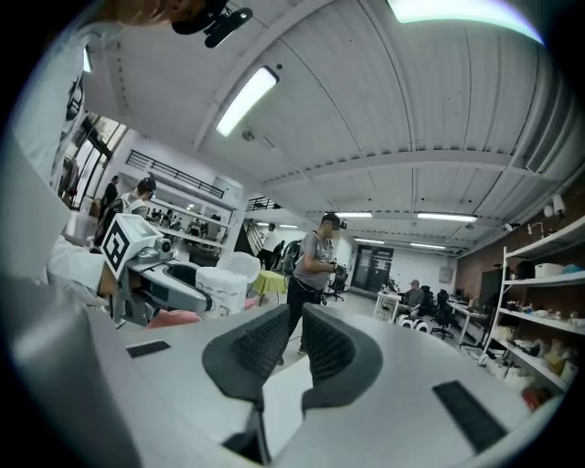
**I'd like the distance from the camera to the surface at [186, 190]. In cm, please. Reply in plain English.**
From the lens, the surface at [186, 190] is about 240.9 cm away.

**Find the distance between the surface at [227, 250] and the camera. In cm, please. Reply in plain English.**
From the lens, the surface at [227, 250] is about 327.4 cm away.

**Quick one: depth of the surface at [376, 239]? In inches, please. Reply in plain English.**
The distance from the camera to the surface at [376, 239] is 206.8 in.

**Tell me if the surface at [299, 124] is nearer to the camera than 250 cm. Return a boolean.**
True

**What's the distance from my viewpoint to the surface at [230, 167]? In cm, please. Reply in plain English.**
The surface at [230, 167] sits 315.3 cm from the camera.

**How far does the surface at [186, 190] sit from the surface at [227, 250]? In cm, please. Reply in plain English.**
Measured point to point, the surface at [227, 250] and the surface at [186, 190] are 168.8 cm apart.

